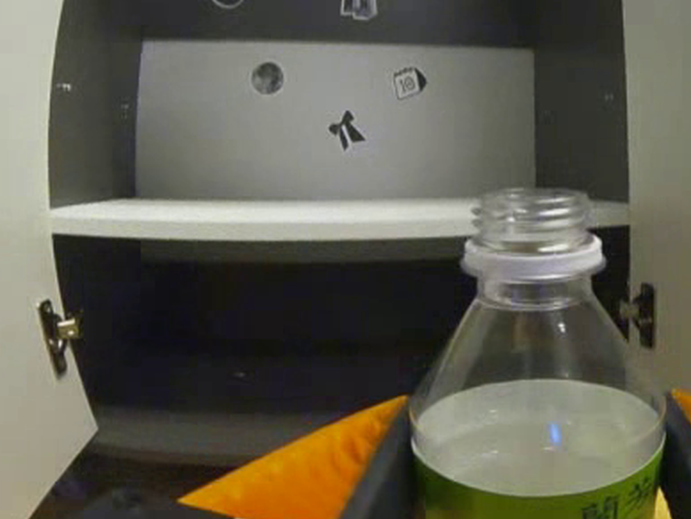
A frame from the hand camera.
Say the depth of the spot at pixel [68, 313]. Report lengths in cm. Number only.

42.2

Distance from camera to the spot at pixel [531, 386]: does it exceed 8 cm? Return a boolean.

true

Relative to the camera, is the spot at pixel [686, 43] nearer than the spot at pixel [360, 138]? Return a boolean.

true

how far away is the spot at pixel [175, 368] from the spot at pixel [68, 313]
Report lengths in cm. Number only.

20.3

